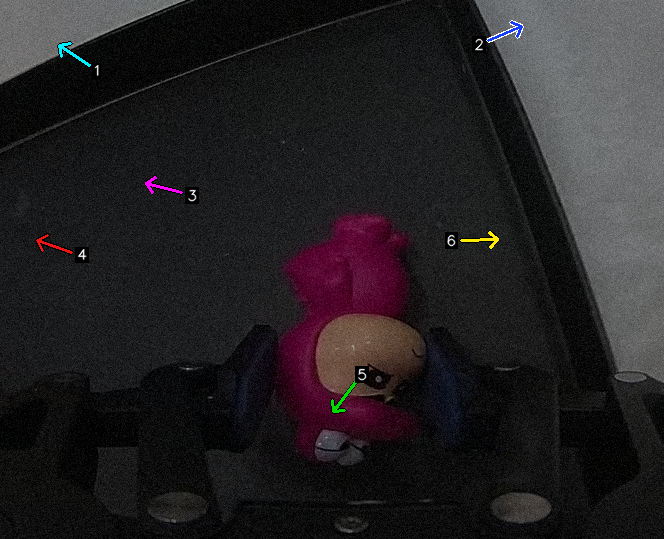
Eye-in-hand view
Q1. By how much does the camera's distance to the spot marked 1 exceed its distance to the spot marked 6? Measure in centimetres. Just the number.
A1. 7.0

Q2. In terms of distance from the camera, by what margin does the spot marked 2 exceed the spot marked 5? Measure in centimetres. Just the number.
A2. 6.5

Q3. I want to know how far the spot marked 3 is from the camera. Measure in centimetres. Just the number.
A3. 20.5

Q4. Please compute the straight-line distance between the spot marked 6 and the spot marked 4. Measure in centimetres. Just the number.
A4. 17.2

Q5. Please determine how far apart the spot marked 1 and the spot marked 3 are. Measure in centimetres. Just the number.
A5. 10.3

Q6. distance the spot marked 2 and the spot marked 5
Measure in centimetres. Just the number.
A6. 14.9

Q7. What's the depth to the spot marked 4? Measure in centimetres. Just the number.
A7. 21.1

